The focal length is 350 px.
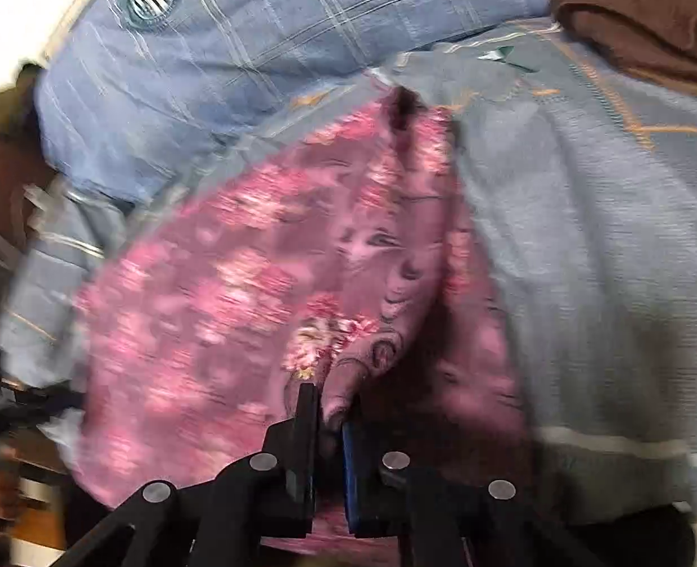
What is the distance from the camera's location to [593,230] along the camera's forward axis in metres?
0.12

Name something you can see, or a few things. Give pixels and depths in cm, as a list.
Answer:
- blue shirt (259, 38): 39.8 cm
- garment (351, 367): 12.1 cm

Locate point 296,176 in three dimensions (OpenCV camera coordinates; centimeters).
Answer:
(-3.4, -7.2, 22.3)

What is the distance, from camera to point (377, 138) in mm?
194

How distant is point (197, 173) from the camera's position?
494 millimetres

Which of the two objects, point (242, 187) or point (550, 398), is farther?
point (242, 187)

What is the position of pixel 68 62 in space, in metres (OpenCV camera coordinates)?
(-0.569, -0.479, 0.434)

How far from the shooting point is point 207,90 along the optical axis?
460 mm

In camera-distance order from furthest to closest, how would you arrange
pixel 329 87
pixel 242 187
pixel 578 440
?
1. pixel 329 87
2. pixel 242 187
3. pixel 578 440

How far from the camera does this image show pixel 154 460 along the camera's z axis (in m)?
0.19

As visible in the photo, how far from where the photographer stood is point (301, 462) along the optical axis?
77 mm

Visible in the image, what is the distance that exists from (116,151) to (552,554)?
2.585ft

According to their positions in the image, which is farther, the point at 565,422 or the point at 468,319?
the point at 468,319

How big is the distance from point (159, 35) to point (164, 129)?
7.00 inches

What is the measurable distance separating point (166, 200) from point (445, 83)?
46.2 cm

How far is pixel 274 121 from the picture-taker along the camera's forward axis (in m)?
0.45

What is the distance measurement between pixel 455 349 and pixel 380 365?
0.03 metres

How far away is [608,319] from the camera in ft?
0.34
